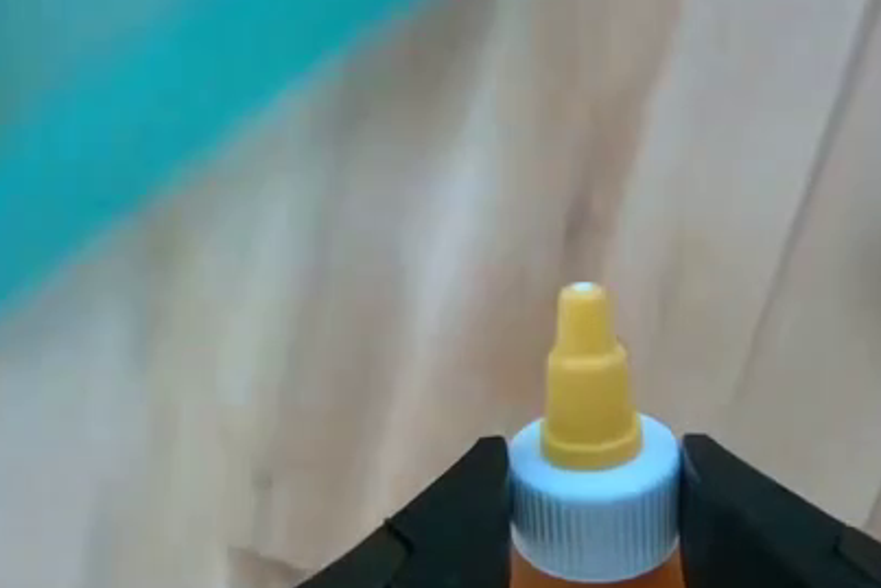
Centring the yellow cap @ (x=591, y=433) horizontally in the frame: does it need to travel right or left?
left
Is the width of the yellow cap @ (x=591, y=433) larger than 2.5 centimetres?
no
